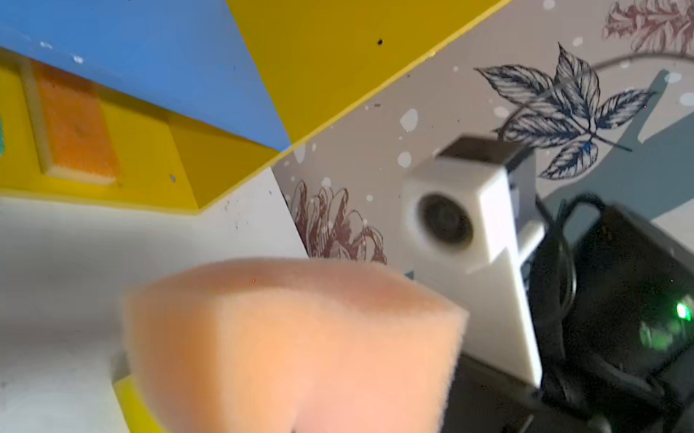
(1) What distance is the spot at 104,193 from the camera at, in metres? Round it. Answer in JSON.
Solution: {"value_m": 0.42}
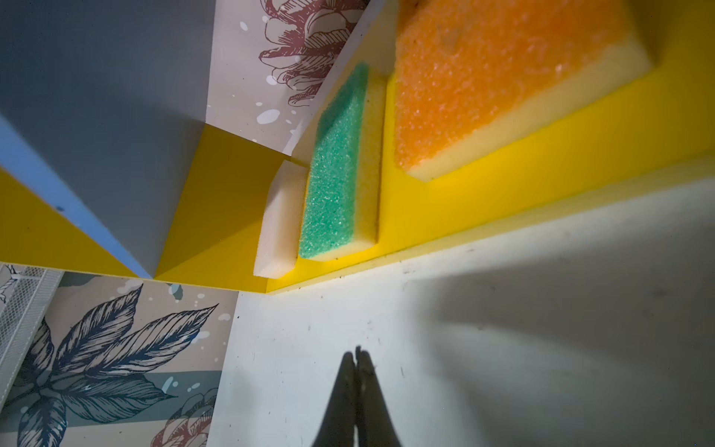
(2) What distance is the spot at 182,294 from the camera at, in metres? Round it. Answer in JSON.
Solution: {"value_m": 0.61}
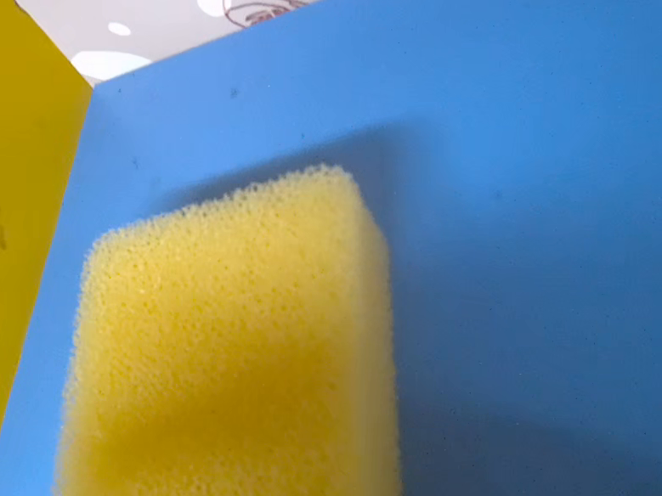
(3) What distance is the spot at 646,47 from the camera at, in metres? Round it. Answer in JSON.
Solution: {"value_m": 0.15}
